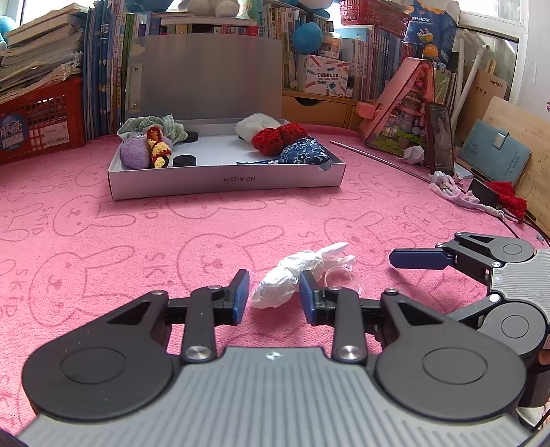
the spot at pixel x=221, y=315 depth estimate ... 9.8 centimeters
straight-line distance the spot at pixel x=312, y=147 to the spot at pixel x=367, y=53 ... 45.4 centimeters
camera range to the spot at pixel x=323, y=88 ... 56.2 centimeters
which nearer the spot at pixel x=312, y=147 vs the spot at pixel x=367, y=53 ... The spot at pixel x=312, y=147
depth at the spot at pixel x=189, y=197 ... 27.7 centimeters
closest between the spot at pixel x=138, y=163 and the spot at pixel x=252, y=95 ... The spot at pixel x=138, y=163
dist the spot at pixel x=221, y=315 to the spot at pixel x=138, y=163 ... 28.0 centimeters
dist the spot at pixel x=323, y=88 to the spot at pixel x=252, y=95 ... 19.2 centimeters
